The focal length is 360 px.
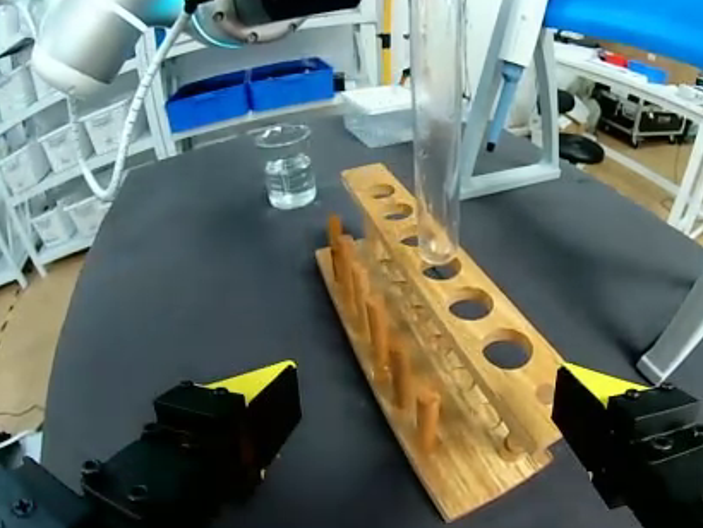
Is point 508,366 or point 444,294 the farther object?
point 508,366

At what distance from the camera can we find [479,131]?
0.347m

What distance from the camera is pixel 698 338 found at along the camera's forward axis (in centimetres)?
18.6

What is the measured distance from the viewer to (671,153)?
2.210 metres

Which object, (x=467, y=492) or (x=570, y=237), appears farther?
(x=570, y=237)

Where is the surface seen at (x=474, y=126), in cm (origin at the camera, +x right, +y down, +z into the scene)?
(12.6, -14.7, 34.7)

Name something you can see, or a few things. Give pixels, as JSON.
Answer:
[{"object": "small clear glass beaker", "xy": [283, 165]}]

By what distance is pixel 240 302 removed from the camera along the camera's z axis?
1.011 feet

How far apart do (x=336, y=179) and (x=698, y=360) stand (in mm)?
449

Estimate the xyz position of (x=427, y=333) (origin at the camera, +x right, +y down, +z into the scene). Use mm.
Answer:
(50, 47, 238)

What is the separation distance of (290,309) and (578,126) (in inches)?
92.06

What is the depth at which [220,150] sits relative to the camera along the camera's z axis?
2.013 feet

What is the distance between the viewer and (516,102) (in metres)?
2.436

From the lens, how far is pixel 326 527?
16.2 centimetres

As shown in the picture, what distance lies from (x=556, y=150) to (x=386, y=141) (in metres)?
0.255

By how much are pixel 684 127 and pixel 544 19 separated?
153.14 inches

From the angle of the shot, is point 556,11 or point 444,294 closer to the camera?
point 444,294

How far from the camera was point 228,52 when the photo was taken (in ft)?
6.103
